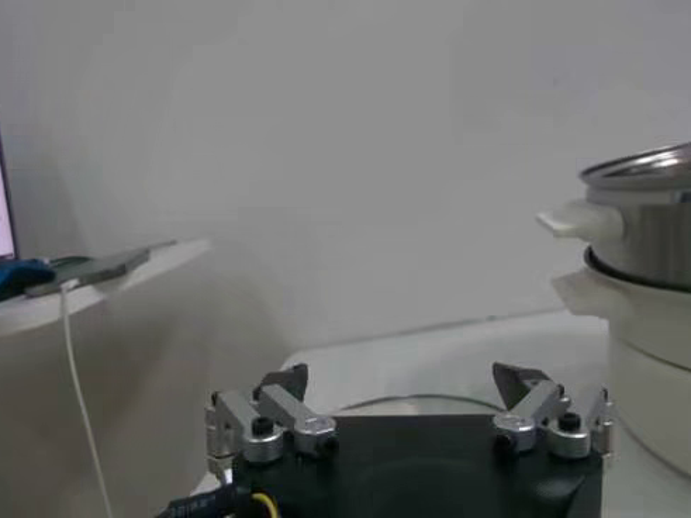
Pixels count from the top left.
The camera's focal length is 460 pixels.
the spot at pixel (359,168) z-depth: 68.9 cm
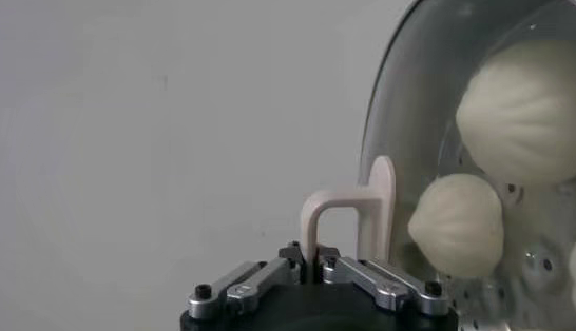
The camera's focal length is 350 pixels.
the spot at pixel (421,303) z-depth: 15.2 cm
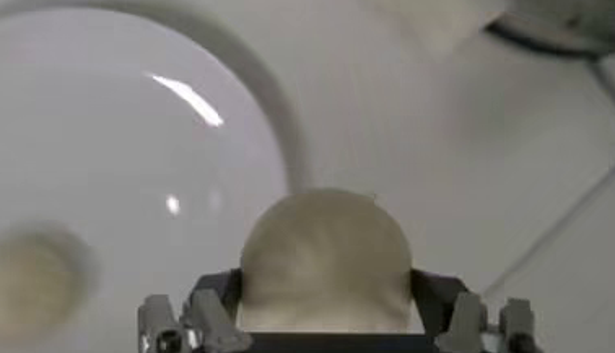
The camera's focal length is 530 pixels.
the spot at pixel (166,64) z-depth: 41.9 cm
